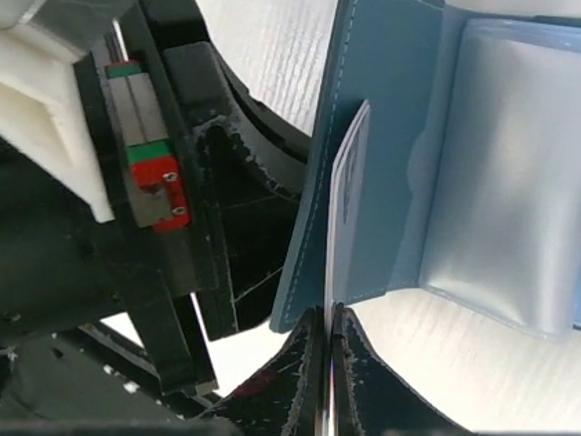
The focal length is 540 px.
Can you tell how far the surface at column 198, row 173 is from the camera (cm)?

10.7 cm

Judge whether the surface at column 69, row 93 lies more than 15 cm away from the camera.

no

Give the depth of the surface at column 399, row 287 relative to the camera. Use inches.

7.2 in

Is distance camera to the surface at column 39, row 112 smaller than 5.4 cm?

no

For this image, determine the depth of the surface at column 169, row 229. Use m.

0.111 m

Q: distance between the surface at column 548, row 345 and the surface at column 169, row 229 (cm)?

15.1 cm

